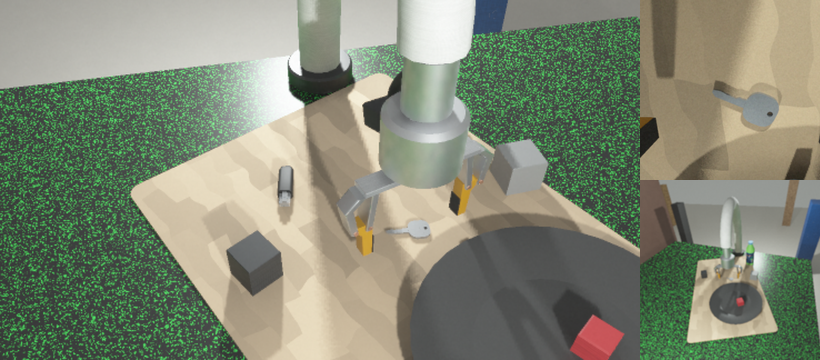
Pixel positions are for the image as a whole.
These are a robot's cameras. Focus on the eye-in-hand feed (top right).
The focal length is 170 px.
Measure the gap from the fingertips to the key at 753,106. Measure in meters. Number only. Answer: 0.019
